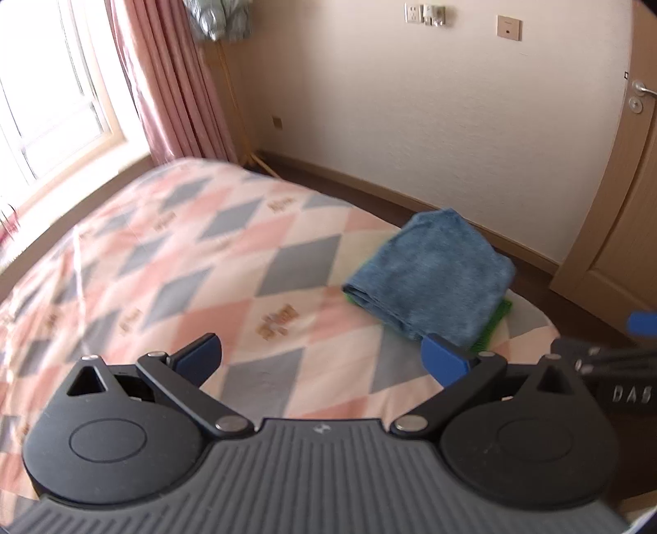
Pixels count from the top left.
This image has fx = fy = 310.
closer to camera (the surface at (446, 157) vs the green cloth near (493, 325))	the green cloth near (493, 325)
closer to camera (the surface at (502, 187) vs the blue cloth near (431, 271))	the blue cloth near (431, 271)
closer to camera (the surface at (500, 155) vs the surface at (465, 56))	the surface at (465, 56)
